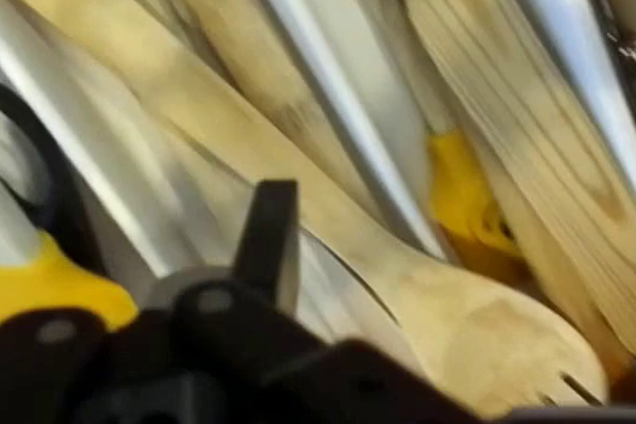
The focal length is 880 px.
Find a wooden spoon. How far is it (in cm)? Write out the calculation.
Position in the image: (605, 264)
Opposite edges: (434, 62), (521, 11)
Size in the image = √((521 − 434)² + (62 − 11)²) = 101 px
Real size ≈ 4.1 cm
Distance = focal length × real size / size in the image = 880 × 4.1 / 101 = 35.7 cm
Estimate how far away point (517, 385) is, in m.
0.36
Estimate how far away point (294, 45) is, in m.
0.33
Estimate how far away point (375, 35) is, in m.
0.35
